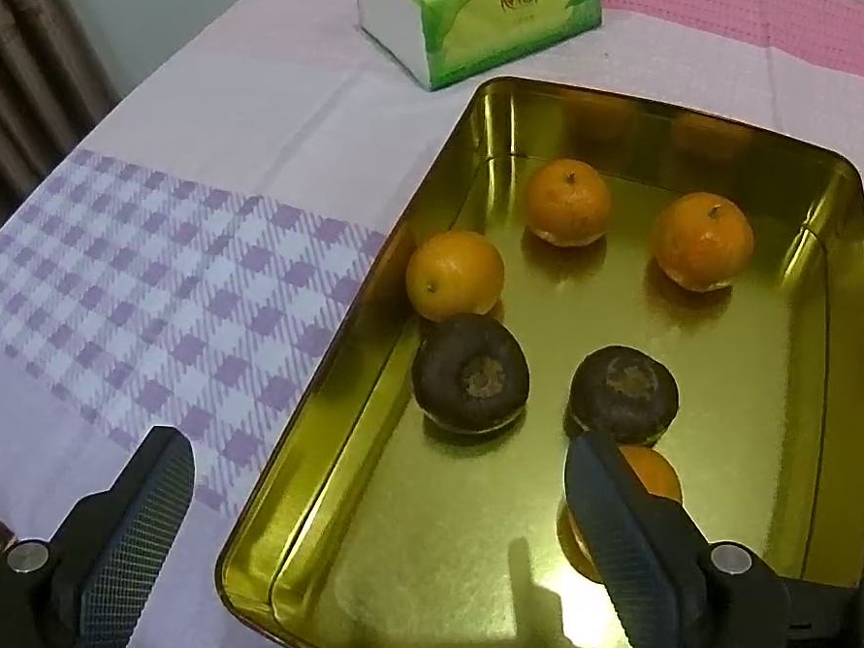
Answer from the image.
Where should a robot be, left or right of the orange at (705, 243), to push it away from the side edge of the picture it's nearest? right
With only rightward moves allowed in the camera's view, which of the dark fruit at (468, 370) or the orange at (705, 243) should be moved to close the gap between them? the dark fruit
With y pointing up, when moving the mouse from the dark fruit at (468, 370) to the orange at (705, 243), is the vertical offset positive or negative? positive
